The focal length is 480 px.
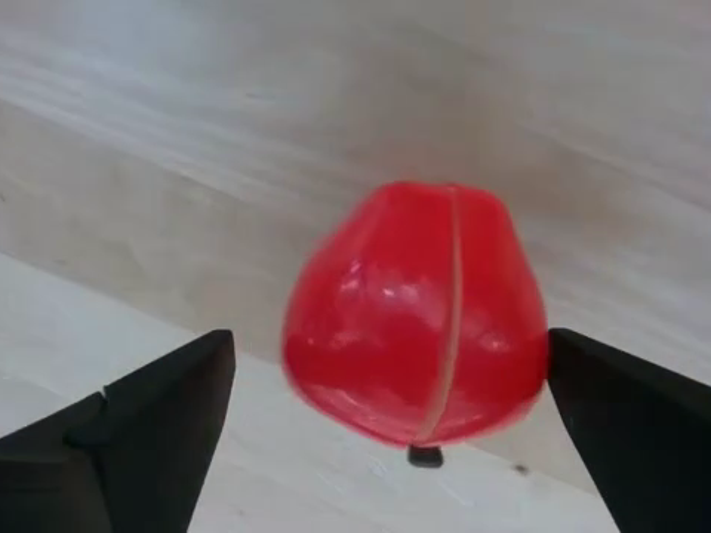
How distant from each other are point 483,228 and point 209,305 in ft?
0.291

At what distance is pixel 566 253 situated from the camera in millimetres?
128

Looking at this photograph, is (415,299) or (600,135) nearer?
(415,299)

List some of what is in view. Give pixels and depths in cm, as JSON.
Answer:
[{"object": "red roundish produce", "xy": [414, 333], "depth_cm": 9.1}]

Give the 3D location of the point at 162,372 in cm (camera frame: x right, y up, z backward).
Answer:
(-3.3, -1.8, -8.1)

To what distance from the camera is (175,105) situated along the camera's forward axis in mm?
128

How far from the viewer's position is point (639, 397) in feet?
0.256

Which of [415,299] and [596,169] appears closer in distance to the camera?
[415,299]

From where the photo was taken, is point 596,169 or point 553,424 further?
point 553,424

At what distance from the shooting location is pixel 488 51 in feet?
0.375

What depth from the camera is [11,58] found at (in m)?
0.130

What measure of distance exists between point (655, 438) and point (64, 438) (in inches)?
3.36

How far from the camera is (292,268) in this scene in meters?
0.140

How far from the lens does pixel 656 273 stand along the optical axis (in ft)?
0.416

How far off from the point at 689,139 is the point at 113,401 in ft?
0.441

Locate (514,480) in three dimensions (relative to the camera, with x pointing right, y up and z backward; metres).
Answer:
(0.052, -0.070, -0.155)

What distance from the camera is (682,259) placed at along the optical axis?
125 millimetres

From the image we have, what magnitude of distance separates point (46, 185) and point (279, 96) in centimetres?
7.7
